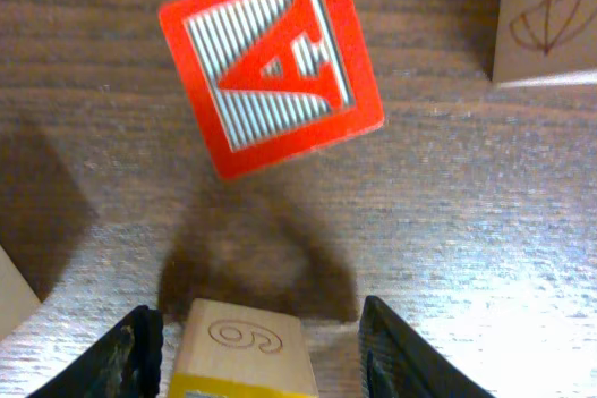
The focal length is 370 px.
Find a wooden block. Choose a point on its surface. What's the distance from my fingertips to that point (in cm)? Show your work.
Where the fingertips would meet: at (243, 325), depth ≈ 9.5 cm
Wooden block: at (242, 358), depth ≈ 7.7 cm
Ahead = object depth - fingertip depth = 7.7 - 9.5 = -1.8 cm
Right of the fingertips ≈ 0.0 cm
Down from the fingertips ≈ 0.1 cm
Total distance = sqrt(ahead^2 + right^2 + down^2) = sqrt((-1.8)^2 + 0.0^2 + 0.1^2) = 1.8 cm
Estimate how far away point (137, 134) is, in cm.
9.8
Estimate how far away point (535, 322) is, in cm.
10.4
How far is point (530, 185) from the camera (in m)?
0.10
